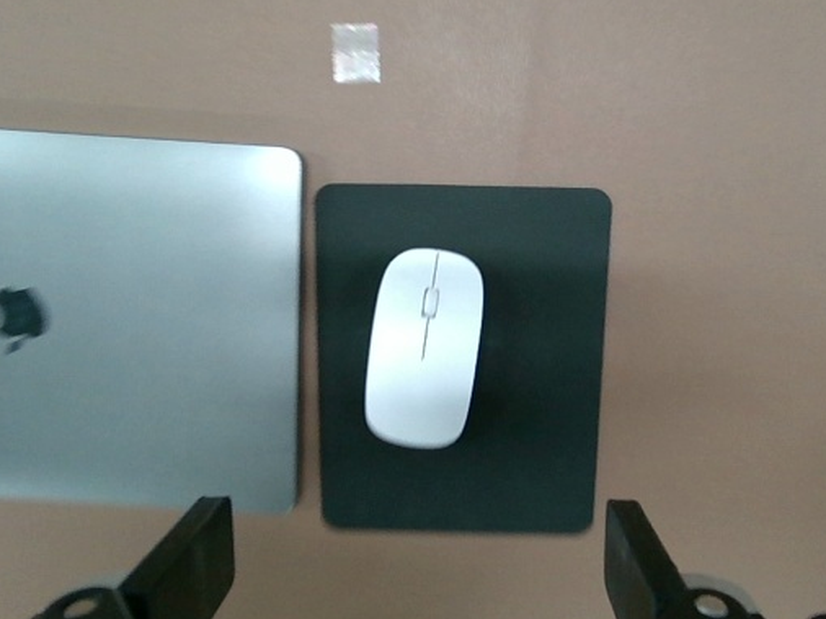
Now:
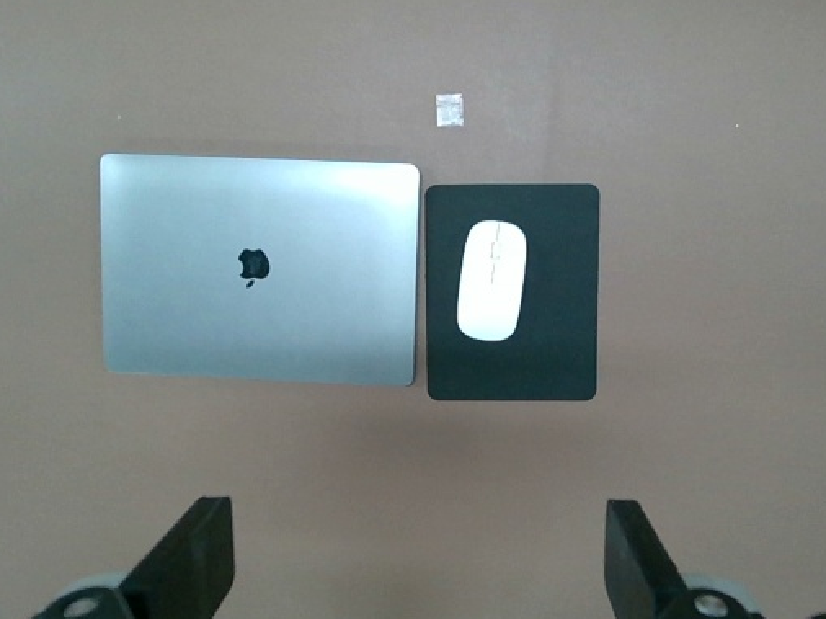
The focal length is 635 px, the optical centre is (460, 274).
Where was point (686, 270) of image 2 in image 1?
[746, 333]
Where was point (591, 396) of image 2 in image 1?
[585, 525]
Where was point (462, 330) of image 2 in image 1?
[376, 431]
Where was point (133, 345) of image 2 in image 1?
out of view
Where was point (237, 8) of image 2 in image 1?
out of view
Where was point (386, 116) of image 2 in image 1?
[245, 62]
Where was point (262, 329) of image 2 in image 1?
[40, 419]
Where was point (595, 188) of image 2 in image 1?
[603, 196]
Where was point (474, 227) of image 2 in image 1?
[395, 260]
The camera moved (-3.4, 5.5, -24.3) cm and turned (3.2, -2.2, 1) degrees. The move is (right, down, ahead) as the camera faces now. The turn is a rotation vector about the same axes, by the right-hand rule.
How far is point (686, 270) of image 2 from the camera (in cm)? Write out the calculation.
In image 1: (746, 333)
Lens distortion: small
With the camera's turn undone = (746, 333) rotated by (-3.2, 2.2, -1) degrees = (779, 365)
Parallax in y = 365 - 270 = 95 px
Pixels from centre = 365 - 274 = 91 px
Depth = (focal length * move down - pixels from centre * move ahead) / parallax = (635 * 5.5 - 91 * (-24.3)) / 95 = (3492.5 - (-2211.3)) / 95 = 5703.8 / 95 = 60.0 cm
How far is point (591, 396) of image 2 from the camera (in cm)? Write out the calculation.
In image 1: (585, 525)
Lens distortion: small
With the camera's turn undone = (585, 525) rotated by (-3.2, 2.2, -1) degrees = (619, 567)
Parallax in y = 567 - 396 = 171 px
Pixels from centre = 567 - 274 = 293 px
Depth = (focal length * move down - pixels from centre * move ahead) / parallax = (635 * 5.5 - 293 * (-24.3)) / 171 = (3492.5 - (-7119.9)) / 171 = 10612.4 / 171 = 62.1 cm
